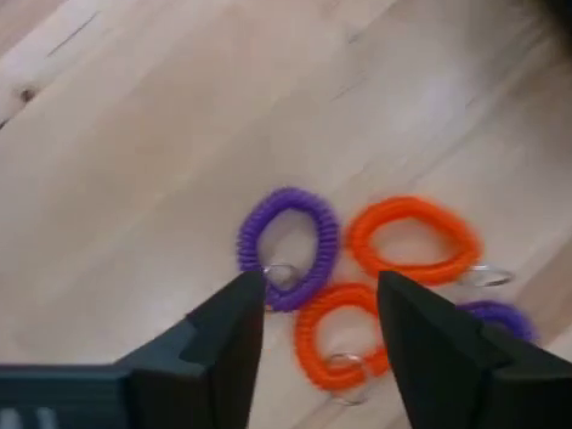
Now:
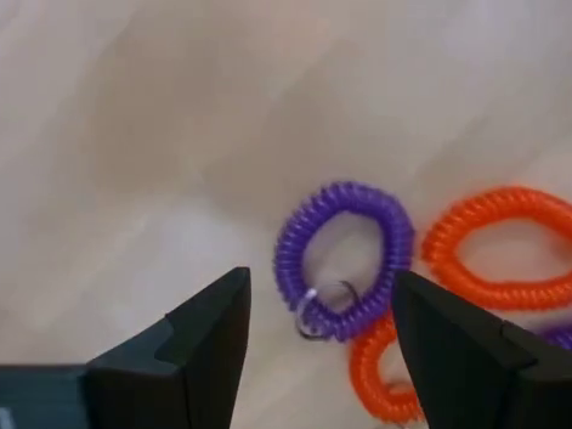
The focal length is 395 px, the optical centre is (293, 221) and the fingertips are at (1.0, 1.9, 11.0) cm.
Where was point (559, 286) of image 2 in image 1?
[442, 268]
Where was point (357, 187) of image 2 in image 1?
[299, 192]
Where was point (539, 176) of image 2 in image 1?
[424, 190]
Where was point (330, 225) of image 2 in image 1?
[279, 219]
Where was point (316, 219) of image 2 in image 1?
[268, 214]
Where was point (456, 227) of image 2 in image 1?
[368, 224]
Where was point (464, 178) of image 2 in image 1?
[372, 189]
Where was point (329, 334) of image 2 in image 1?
[277, 307]
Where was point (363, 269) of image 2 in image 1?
[302, 253]
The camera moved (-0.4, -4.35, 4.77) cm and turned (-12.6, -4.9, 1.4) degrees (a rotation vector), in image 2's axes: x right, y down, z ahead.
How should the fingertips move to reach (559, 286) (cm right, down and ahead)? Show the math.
Match in image 1: (442, 268)
Lens distortion: small
With the camera's turn undone = (442, 268) rotated by (12.6, 4.9, -1.4) degrees = (482, 177)
Disparity in y = 177 - 286 = -109 px
Pixels from centre = 177 - 221 = -44 px
Depth = (focal length * move down - pixels from centre * move ahead) / disparity = (395 * (-4.35) - (-44) * 4.77) / (-109) = (-1718.25 - (-209.88)) / (-109) = -1508.37 / (-109) = 13.8 cm
Right of the camera = (x - centre x) * depth / focal length = (559 - 293) * 13.8 / 395 = 9.3 cm
Down from the camera = (y - centre y) * depth / focal length = (286 - 221) * 13.8 / 395 = 2.3 cm
From the fingertips = (right, down, depth) - fingertips = (9.3, 2.3, 13.8) - (1.0, 1.9, 11.0) = (8.3, 0.4, 2.8) cm
Between the fingers? no
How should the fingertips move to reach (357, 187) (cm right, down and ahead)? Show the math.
Match in image 1: (299, 192)
Lens distortion: small
With the camera's turn undone = (299, 192) rotated by (12.6, 4.9, -1.4) degrees = (332, 101)
Disparity in y = 101 - 187 = -86 px
Pixels from centre = 101 - 221 = -120 px
Depth = (focal length * move down - pixels from centre * move ahead) / disparity = (395 * (-4.35) - (-120) * 4.77) / (-86) = (-1718.25 - (-572.4)) / (-86) = -1145.85 / (-86) = 13.3 cm
Right of the camera = (x - centre x) * depth / focal length = (357 - 293) * 13.3 / 395 = 2.2 cm
Down from the camera = (y - centre y) * depth / focal length = (187 - 221) * 13.3 / 395 = -1.1 cm
From the fingertips = (right, down, depth) - fingertips = (2.2, -1.1, 13.3) - (1.0, 1.9, 11.0) = (1.2, -3.0, 2.3) cm
Between the fingers? no
